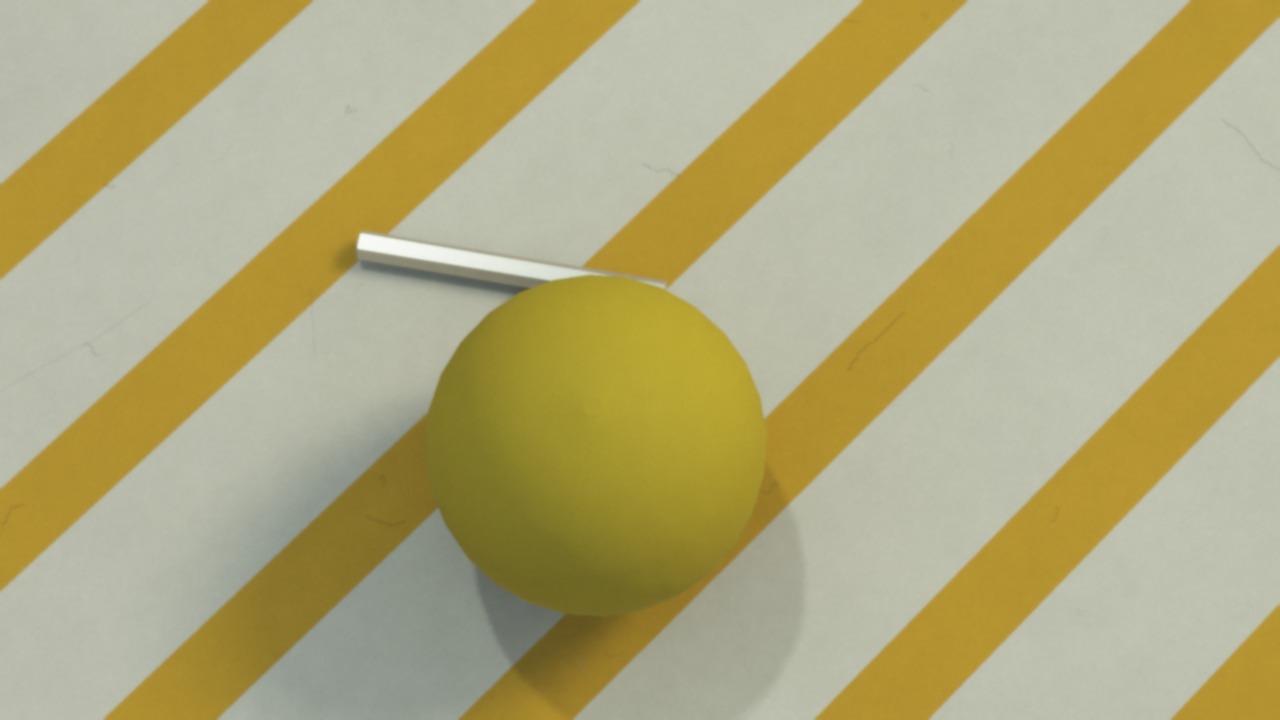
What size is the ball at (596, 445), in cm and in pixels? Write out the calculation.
Actual size ≈ 4.5 cm
Edge pixels: (479, 568), (713, 323)
Size in pixels = √((713 − 479)² + (568 − 323)²) = 339 px
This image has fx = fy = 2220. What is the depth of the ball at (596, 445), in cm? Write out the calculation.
Depth = focal length × actual size ÷ size in pixels = 2220 × 4.5 ÷ 339 = 29.5 cm
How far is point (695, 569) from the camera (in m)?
0.294
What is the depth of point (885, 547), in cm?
32.3
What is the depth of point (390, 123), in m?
0.340
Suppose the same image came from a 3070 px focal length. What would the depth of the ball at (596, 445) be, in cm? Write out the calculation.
Depth = focal length × actual size ÷ size in pixels = 3070 × 4.5 ÷ 339 = 40.8 cm
